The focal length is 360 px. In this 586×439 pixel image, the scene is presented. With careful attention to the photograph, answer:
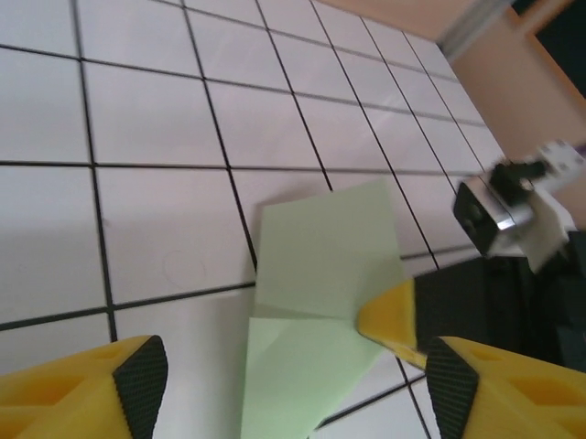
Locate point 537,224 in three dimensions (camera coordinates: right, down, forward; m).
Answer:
(0.130, 0.002, 0.190)

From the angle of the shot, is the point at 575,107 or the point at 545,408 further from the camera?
the point at 575,107

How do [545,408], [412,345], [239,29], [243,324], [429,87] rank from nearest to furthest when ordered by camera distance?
[545,408]
[412,345]
[243,324]
[239,29]
[429,87]

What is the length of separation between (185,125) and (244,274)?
0.443ft

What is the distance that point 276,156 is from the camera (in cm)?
33.2

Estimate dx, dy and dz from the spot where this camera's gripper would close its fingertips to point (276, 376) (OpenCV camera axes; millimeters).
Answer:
(-10, 56, 118)

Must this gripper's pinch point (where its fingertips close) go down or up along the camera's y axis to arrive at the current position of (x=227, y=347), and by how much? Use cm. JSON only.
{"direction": "down", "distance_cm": 4.6}

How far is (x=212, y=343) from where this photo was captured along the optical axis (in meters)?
0.23

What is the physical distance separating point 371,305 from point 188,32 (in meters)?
0.32

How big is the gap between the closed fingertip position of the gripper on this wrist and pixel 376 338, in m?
0.11

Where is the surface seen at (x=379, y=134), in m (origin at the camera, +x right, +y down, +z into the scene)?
(0.106, -0.104, 0.433)

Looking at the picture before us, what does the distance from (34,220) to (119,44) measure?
0.585ft

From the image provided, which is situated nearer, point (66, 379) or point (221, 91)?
point (66, 379)

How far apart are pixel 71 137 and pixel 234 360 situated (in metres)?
0.19

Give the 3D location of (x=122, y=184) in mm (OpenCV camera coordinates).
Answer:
(-116, -26, 248)

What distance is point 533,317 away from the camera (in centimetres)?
16.0

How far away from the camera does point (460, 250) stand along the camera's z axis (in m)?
0.40

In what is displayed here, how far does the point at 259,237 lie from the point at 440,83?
48.3 cm

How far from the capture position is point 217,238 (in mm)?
263

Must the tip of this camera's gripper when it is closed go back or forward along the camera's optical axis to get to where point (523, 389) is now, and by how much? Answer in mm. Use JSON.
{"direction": "back", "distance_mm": 22}

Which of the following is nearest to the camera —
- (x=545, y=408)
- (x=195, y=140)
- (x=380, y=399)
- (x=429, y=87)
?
(x=545, y=408)

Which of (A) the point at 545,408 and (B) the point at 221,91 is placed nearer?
(A) the point at 545,408

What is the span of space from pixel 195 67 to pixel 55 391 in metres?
0.32

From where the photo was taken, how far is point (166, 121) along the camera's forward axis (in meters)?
0.29

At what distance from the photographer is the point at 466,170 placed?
49.6cm

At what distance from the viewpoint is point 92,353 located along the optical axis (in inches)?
3.15

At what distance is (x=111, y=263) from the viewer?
220 millimetres
